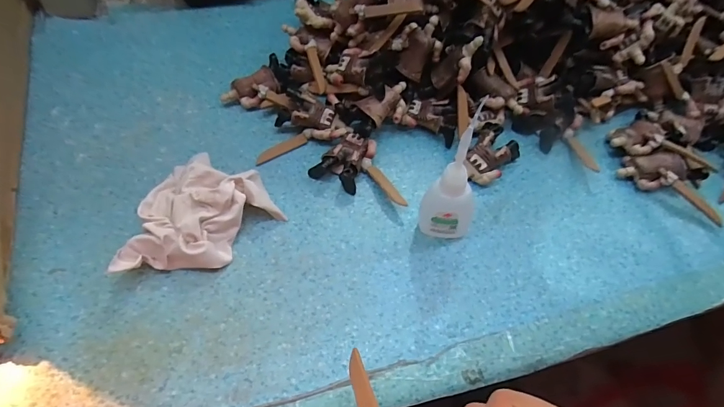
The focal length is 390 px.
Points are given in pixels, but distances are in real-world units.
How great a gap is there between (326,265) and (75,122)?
0.234 m

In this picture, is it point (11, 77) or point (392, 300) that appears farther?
point (11, 77)

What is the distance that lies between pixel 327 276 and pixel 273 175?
92 millimetres

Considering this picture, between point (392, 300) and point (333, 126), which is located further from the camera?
point (333, 126)

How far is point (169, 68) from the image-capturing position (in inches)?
13.69

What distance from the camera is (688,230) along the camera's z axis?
0.297 m

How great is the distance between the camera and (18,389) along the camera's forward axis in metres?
0.207

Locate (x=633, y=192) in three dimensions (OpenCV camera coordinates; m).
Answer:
(0.217, -0.009, 0.311)

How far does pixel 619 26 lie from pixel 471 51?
0.129 m

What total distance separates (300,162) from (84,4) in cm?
27.0

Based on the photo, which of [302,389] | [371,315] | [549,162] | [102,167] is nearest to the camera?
[302,389]

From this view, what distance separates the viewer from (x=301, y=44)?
329 mm

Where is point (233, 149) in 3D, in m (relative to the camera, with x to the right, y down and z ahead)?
(-0.102, -0.043, 0.307)

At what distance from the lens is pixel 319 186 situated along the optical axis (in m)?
0.295

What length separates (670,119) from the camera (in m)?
0.334

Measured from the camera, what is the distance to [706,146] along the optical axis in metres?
0.322

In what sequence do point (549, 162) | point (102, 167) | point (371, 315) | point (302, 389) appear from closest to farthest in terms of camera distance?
point (302, 389), point (371, 315), point (102, 167), point (549, 162)

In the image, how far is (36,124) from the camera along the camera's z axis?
0.304m

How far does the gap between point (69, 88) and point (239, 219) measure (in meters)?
0.208

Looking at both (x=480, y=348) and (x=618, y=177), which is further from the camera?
(x=618, y=177)

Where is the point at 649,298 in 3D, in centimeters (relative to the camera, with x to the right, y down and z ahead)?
(19.6, 6.5, 26.5)

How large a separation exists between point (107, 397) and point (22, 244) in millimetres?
120

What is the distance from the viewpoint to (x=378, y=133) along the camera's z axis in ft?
1.075
